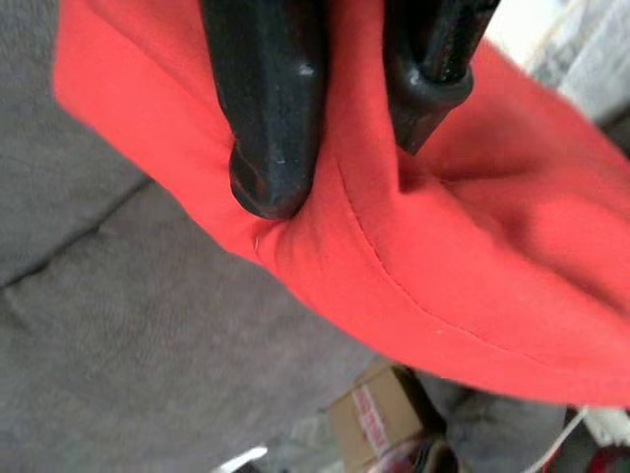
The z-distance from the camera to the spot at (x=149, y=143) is 108 mm.
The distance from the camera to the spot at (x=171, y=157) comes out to 108 mm.
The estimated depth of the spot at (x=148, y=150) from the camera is 111 mm.
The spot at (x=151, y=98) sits 98 mm from the camera.
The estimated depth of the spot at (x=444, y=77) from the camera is 60 mm.
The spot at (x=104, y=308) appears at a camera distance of 307 mm.
